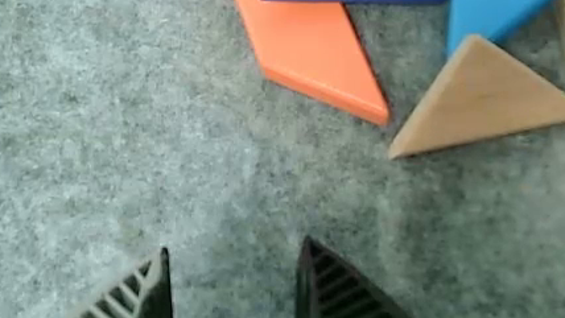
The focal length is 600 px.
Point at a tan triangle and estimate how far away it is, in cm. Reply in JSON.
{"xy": [485, 95], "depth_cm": 13.2}
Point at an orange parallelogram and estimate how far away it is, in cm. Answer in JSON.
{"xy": [308, 50], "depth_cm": 14.3}
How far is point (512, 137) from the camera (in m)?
0.138
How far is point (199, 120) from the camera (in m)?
0.147
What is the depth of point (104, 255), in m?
0.144
